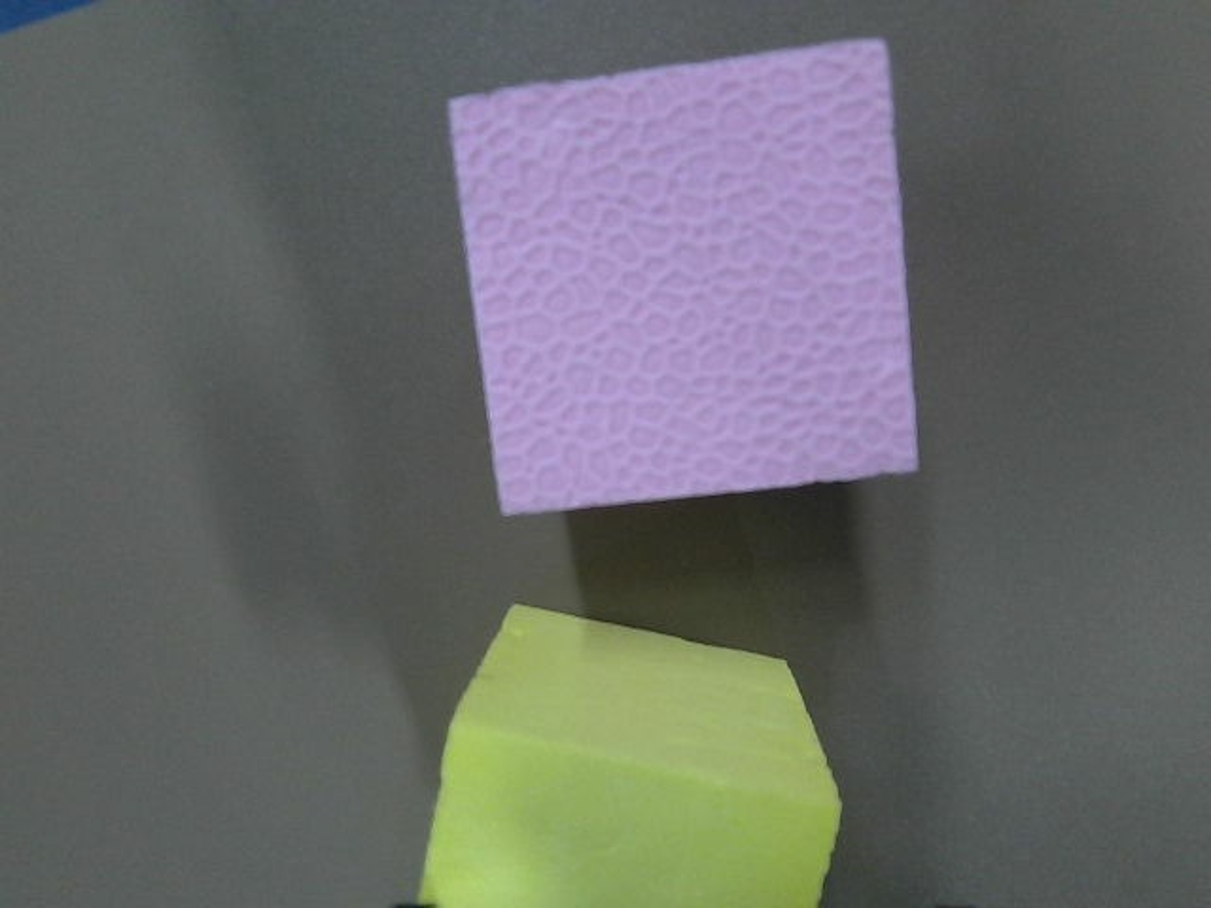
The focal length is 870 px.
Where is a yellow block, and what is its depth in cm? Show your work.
Location: (625, 785)
Edges: (445, 750), (839, 817)
Apparent size = sqrt((839 - 445)^2 + (817 - 750)^2) = 400 px
Real size ≈ 6.2 cm
Depth = focal length * real size / apparent size = 870 * 6.2 / 400 = 13.5 cm
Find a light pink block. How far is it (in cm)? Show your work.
Location: (689, 275)
Edges: (474, 305), (902, 254)
Apparent size = sqrt((902 - 474)^2 + (305 - 254)^2) = 431 px
Real size ≈ 6.1 cm
Depth = focal length * real size / apparent size = 870 * 6.1 / 431 = 12.3 cm
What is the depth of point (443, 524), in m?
0.20
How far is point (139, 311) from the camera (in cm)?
19.3
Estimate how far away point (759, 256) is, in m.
0.12
